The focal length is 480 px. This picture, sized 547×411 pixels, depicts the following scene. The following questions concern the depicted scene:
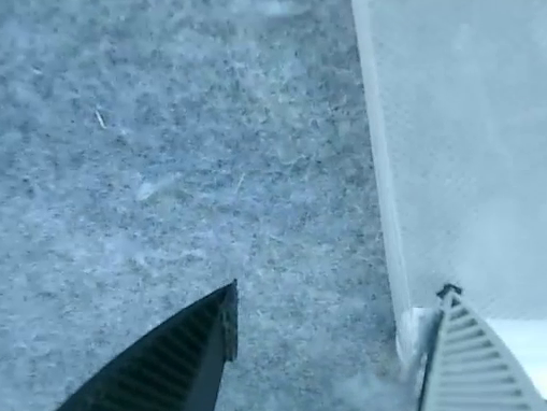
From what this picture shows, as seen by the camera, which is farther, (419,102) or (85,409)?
(419,102)

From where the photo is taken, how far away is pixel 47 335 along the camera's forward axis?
0.510 ft

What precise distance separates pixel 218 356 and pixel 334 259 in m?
0.049

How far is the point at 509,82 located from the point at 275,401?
0.408 feet

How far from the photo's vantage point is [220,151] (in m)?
0.131

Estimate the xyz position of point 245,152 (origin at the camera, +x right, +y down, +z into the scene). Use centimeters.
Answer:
(-0.8, -1.4, 13.2)

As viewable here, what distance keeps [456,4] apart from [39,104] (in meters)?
0.107

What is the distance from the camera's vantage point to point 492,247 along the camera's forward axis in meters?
0.155

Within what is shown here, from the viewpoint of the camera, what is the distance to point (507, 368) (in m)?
0.095

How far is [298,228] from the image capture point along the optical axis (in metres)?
0.142

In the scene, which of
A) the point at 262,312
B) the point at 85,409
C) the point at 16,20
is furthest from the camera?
the point at 262,312

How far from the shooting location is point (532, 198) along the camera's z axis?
148mm

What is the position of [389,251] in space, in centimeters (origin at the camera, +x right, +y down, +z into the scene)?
(3.5, 1.4, 14.9)

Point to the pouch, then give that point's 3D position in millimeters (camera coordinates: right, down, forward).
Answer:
(491, 125), at (60, -22, 137)

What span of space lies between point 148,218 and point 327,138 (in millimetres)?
55

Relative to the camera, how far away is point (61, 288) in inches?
5.83

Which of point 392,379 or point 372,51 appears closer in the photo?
point 372,51

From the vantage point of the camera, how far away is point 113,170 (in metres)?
0.133
